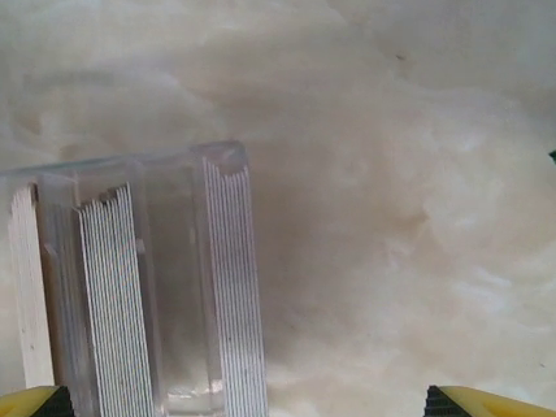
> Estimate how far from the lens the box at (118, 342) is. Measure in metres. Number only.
0.132
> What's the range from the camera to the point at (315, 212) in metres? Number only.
0.188
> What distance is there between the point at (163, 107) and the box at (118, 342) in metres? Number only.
0.097
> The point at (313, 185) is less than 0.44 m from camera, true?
Yes
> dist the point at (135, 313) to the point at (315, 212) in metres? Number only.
0.080
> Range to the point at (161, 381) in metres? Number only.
0.200
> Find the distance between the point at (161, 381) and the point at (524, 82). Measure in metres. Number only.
0.171
